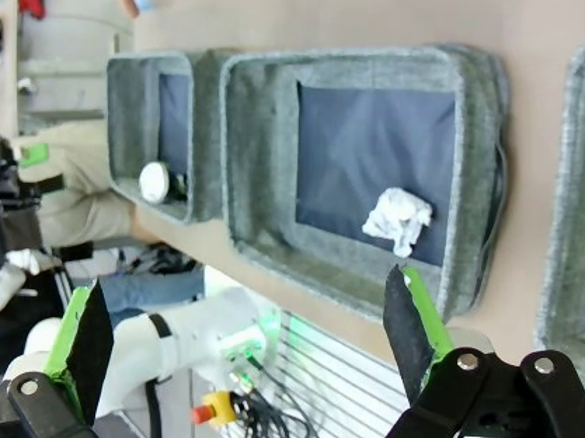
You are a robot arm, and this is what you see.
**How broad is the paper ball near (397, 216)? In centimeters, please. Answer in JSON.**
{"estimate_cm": 4.8}

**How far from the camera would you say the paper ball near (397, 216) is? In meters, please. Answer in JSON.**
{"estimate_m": 0.433}

